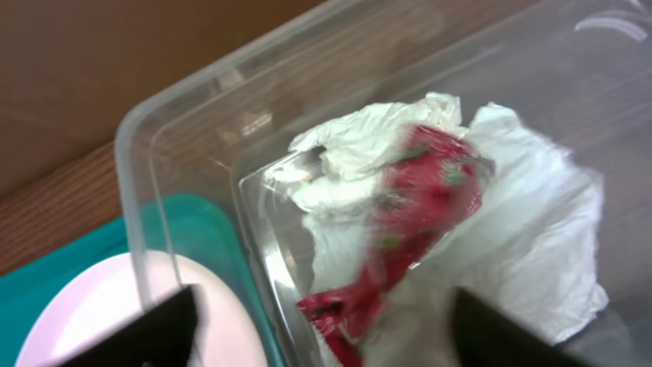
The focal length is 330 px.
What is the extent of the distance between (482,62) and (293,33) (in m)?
0.15

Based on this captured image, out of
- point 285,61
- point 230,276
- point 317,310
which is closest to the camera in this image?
point 285,61

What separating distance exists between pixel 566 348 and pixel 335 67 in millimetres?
198

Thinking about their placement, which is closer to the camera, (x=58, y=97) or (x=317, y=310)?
(x=317, y=310)

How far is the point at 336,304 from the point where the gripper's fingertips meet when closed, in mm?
97

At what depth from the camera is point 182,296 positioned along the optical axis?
8.5cm

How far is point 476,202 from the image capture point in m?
0.18

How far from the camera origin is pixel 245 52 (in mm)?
148

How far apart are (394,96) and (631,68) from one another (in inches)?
5.71

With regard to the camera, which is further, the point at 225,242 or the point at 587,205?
the point at 225,242

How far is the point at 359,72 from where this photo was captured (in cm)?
19.7

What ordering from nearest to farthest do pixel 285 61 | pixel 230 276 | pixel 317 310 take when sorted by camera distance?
1. pixel 285 61
2. pixel 317 310
3. pixel 230 276

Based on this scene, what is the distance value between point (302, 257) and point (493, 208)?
0.12m

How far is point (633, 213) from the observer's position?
187 mm

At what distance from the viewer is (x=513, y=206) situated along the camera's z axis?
0.17 metres

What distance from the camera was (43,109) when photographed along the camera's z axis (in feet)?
0.76

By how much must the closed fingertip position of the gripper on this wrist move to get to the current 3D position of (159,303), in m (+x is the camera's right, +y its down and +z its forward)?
(-0.038, -0.006, -0.017)

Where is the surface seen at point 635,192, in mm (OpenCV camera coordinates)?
(180, 6, 189)

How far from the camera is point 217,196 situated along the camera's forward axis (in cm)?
23.1

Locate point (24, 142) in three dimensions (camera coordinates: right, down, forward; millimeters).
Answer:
(-232, -31, 254)

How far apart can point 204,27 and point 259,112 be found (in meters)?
0.09

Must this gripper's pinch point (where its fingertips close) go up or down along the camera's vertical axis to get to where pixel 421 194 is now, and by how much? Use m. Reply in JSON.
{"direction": "up", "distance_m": 0.028}

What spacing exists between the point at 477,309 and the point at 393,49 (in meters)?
0.16

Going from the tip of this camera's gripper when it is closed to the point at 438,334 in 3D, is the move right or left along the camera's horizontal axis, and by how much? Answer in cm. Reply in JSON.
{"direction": "right", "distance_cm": 5.9}

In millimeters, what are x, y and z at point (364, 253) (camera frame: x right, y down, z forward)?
(24, 41, 190)

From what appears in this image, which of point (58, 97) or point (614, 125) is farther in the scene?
point (58, 97)

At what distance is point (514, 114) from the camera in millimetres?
202
